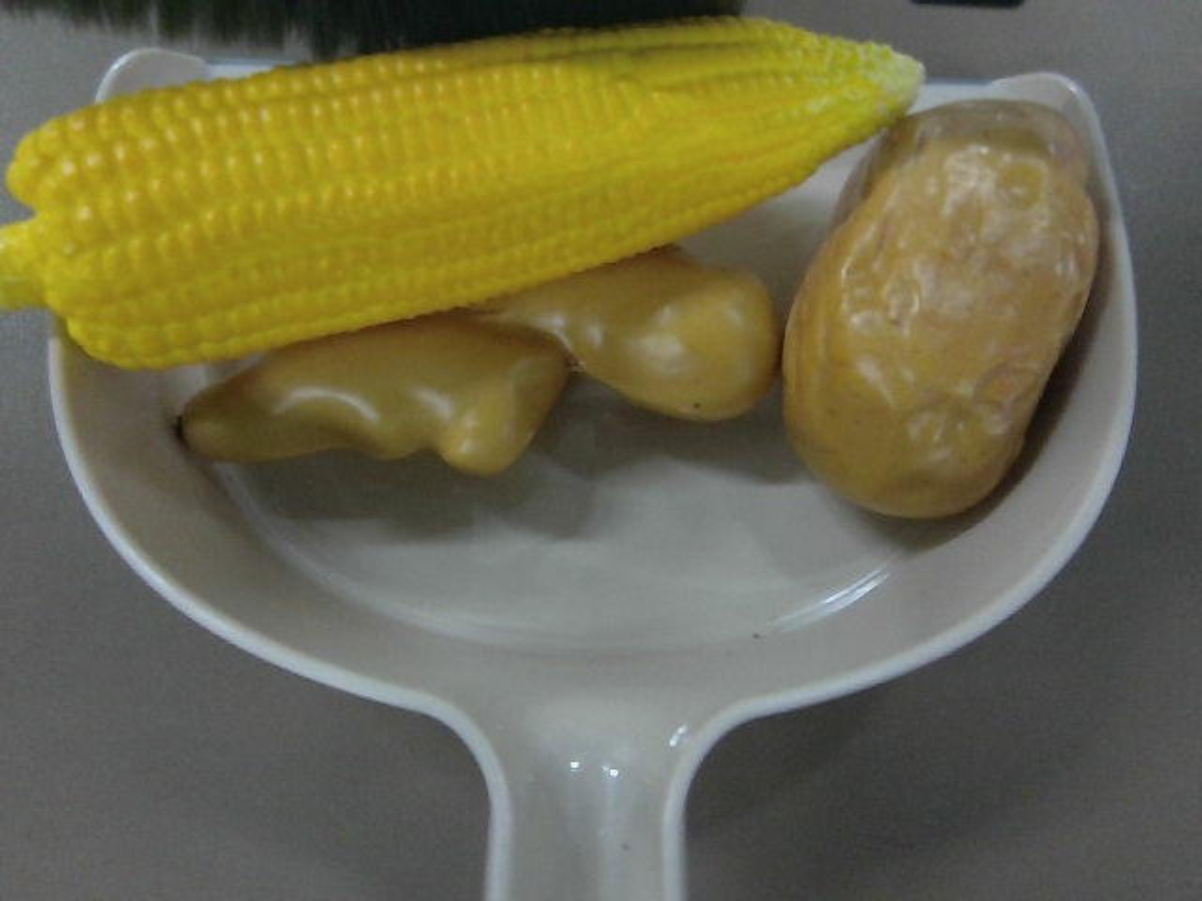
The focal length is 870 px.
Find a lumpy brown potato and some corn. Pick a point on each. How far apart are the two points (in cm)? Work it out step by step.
Lumpy brown potato: pixel (945, 290), depth ≈ 17.1 cm
Corn: pixel (218, 220), depth ≈ 15.6 cm
Difference in the image plane ≈ 13.6 cm
Depth difference = 17.1 - 15.6 = 1.5 cm
Straight-line distance = √(difference in the image plane² + depth difference²) = √(13.6² + 1.5²) = 13.7 cm
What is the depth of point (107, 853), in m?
0.195
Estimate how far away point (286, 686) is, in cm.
20.4
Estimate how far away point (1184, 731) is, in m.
0.205
